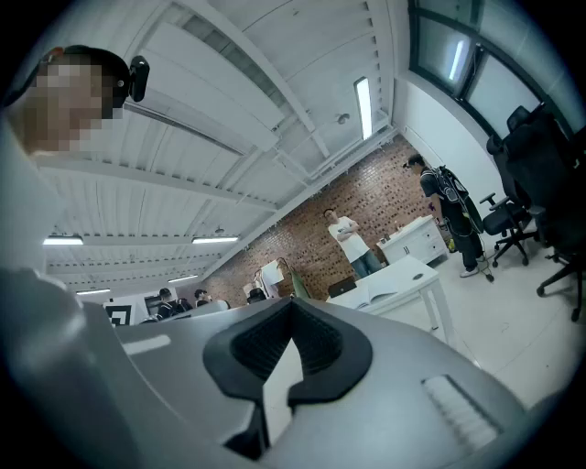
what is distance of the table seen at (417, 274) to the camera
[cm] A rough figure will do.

Around 61 cm

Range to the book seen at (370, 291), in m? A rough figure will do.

Around 0.79 m

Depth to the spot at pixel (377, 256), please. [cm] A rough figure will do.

Around 238 cm

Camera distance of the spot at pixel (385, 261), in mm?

Around 2308 mm

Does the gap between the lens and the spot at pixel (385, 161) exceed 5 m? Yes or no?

No

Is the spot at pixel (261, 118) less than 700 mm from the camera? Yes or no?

No

